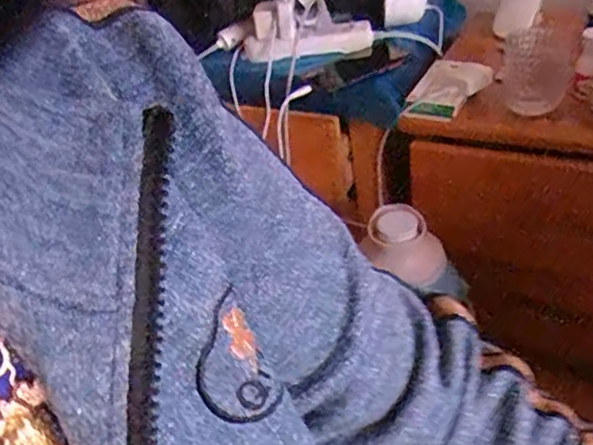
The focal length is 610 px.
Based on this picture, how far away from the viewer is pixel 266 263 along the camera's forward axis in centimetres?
24.0

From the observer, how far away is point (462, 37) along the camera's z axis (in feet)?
3.483

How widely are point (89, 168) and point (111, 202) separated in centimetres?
1.2

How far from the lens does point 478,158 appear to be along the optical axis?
793 mm

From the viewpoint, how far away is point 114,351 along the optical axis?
165 millimetres

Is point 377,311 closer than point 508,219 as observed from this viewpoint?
Yes

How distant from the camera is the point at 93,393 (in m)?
0.162

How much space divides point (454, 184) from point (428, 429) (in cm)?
59.6

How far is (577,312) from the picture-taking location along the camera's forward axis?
80.0 cm

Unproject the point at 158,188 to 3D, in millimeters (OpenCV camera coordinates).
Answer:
(-39, -10, 175)

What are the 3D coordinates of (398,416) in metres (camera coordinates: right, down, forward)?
(0.045, 0.085, 0.268)

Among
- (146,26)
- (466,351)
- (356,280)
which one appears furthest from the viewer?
(466,351)

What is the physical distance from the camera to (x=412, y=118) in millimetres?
827

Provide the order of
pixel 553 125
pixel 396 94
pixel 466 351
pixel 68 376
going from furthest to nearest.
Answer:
1. pixel 396 94
2. pixel 553 125
3. pixel 466 351
4. pixel 68 376

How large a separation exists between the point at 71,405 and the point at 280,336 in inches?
3.93

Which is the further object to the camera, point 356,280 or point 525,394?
point 525,394

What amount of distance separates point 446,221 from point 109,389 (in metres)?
0.742

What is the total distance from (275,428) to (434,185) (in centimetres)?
66.4

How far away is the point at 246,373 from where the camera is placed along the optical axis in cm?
21.2

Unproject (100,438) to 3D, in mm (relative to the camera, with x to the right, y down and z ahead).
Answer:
(-53, 58, 164)

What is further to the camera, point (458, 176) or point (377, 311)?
point (458, 176)

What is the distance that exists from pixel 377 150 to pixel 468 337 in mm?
610

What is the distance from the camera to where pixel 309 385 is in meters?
0.255
